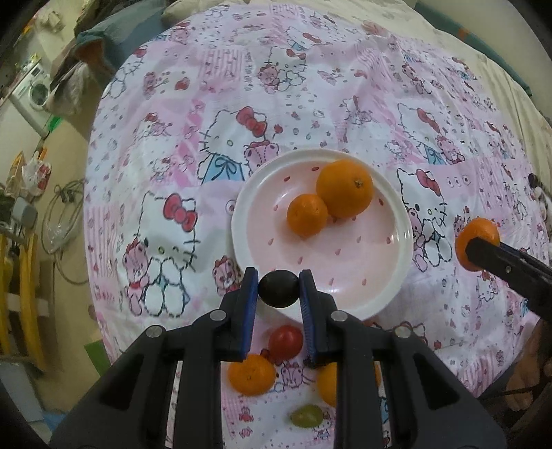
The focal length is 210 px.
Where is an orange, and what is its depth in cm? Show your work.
Location: (344, 183)
Edge pixels: (331, 163), (361, 212)
Size in pixels = √((361 - 331)² + (212 - 163)²) = 57 px
Real size ≈ 6.0 cm
Depth = focal length · real size / size in pixels = 210 · 6.0 / 57 = 22.1 cm
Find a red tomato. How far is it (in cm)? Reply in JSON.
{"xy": [286, 340], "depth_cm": 17.1}
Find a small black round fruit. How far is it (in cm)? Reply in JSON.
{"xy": [278, 286], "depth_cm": 11.4}
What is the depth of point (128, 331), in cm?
17.5
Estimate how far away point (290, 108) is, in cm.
27.3
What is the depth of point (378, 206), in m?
0.240
